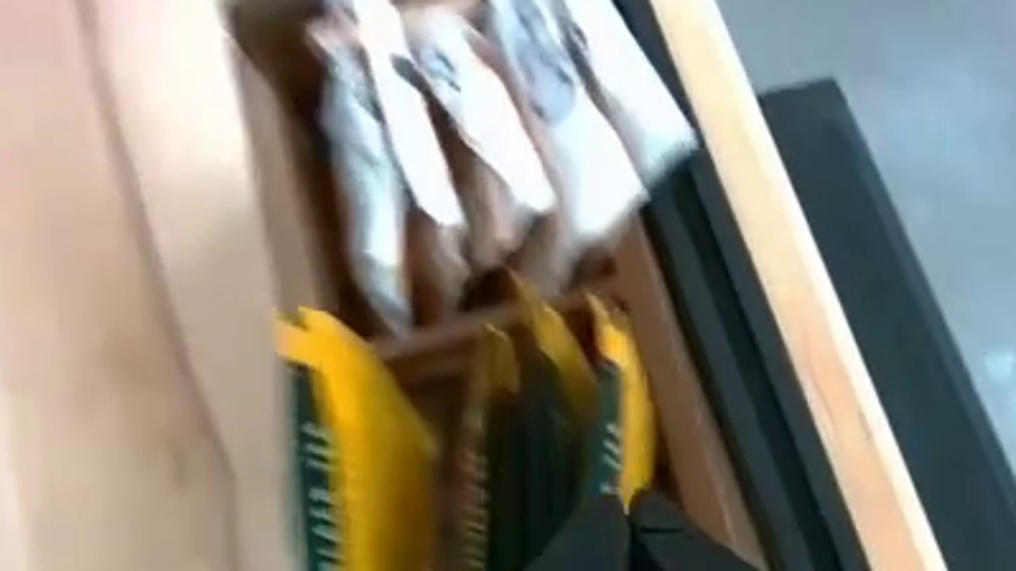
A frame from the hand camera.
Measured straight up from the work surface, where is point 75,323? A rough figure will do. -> It's 0 millimetres up.
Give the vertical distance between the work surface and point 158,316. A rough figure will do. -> It's 0 millimetres up.
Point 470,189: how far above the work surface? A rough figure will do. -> It's 70 millimetres up.
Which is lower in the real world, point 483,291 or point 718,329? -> It's point 718,329.
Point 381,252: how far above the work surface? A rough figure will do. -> Its height is 74 millimetres.
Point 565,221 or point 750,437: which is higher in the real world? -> It's point 565,221.
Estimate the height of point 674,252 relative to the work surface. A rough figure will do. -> Its height is 21 millimetres.
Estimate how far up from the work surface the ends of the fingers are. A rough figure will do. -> The drop is 102 millimetres.
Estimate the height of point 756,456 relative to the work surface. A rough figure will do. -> Its height is 21 millimetres.
